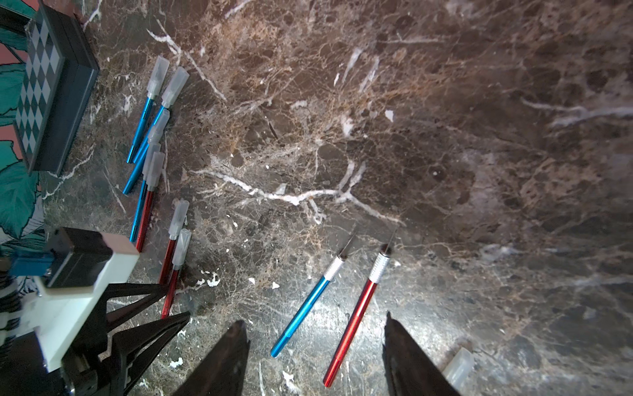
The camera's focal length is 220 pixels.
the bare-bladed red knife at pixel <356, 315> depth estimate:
16.5 cm
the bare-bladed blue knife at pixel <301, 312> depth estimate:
18.8 cm
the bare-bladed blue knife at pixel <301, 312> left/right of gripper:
Left
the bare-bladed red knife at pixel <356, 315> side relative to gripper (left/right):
Right
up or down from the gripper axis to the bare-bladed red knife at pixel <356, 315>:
Down
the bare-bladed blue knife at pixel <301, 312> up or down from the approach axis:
Down
